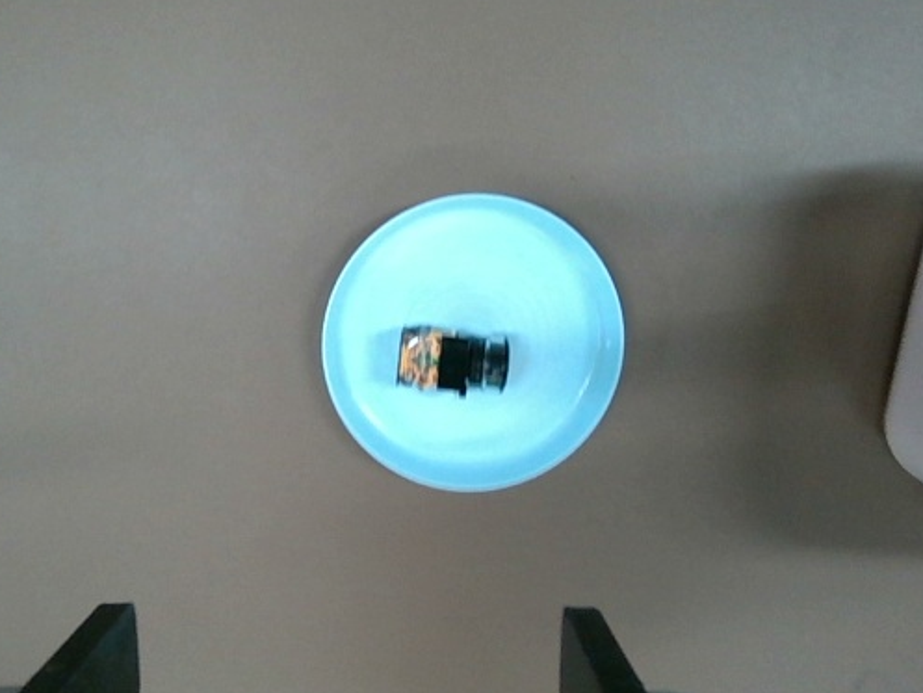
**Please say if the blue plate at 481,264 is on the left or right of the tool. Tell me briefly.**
Hmm, right.

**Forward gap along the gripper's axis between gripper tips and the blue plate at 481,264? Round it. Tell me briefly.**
12 inches more.

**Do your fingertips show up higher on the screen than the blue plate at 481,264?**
No.

